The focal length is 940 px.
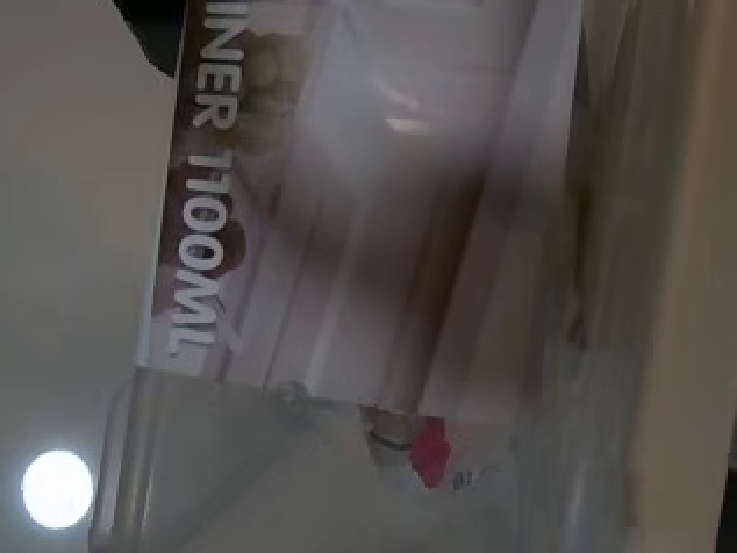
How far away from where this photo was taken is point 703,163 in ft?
0.204

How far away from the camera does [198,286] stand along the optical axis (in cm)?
9.6

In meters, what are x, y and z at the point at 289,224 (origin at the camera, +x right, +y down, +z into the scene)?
(-0.008, -0.005, 0.091)

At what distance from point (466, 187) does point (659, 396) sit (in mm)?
32

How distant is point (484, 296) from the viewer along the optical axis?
9.1 centimetres

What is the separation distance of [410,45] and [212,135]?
0.021m

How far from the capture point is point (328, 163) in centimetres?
8.8

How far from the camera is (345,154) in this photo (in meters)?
0.088

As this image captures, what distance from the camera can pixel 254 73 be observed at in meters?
0.087

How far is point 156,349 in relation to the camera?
0.335ft

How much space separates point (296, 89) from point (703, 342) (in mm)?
43

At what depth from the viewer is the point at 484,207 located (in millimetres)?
89

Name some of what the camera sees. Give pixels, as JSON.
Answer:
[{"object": "clear storage container", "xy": [380, 219]}]

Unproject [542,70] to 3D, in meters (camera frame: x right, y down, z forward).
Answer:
(0.016, -0.019, 0.085)
